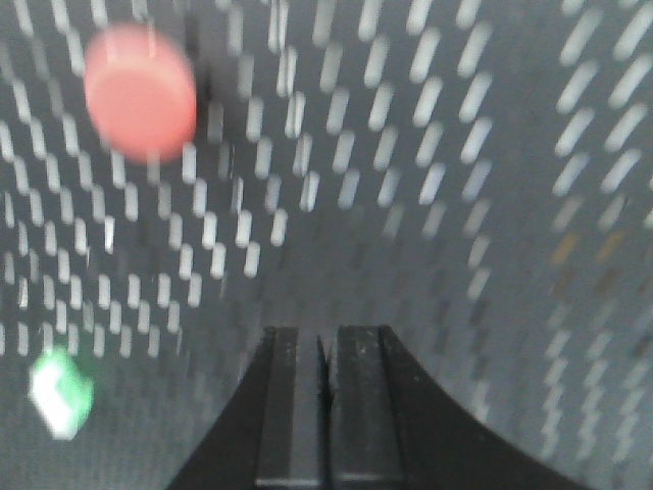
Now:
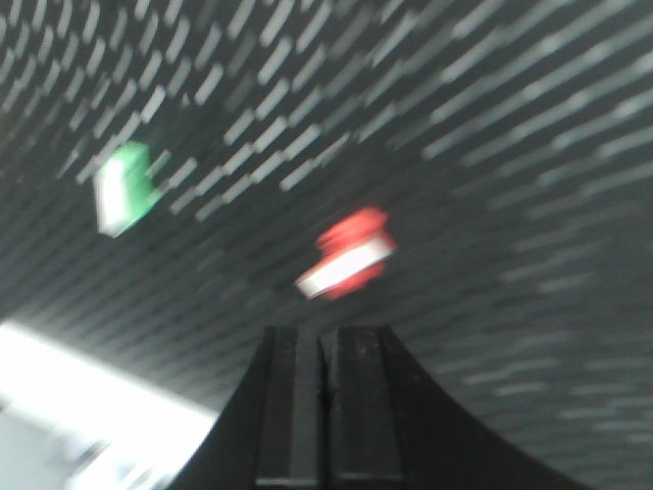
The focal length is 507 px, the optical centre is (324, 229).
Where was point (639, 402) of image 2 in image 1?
[651, 413]
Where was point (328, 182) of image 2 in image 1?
[265, 284]
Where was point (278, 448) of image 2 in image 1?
on the gripper
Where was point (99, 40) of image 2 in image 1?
out of view
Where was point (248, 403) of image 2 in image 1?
on the gripper
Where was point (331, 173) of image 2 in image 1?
[265, 275]
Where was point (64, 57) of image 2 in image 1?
out of view
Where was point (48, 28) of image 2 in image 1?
out of view
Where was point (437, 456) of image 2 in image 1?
on the gripper
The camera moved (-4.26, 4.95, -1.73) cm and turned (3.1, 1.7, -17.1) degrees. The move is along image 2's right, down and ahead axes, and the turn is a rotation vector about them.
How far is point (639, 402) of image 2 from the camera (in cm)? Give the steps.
Match in image 1: (651, 413)
Lens distortion: small
Without the rotation = (651, 413) rotated by (-3.1, -1.7, 17.1) degrees = (566, 528)
Parallax in y = 528 - 402 = 126 px
Pixels from centre = 528 - 229 = 299 px
Depth = (focal length · move down - pixels from centre · move ahead) / parallax = (507 · 4.95 - 299 · (-1.73)) / 126 = (2509.65 - (-517.27)) / 126 = 3026.92 / 126 = 24.0 cm
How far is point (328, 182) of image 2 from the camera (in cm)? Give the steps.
Match in image 1: (265, 284)
Lens distortion: small
Without the rotation = (265, 284) rotated by (-3.1, -1.7, 17.1) degrees = (232, 290)
Parallax in y = 290 - 182 = 108 px
Pixels from centre = 290 - 229 = 61 px
Depth = (focal length · move down - pixels from centre · move ahead) / parallax = (507 · 4.95 - 61 · (-1.73)) / 108 = (2509.65 - (-105.53)) / 108 = 2615.18 / 108 = 24.2 cm
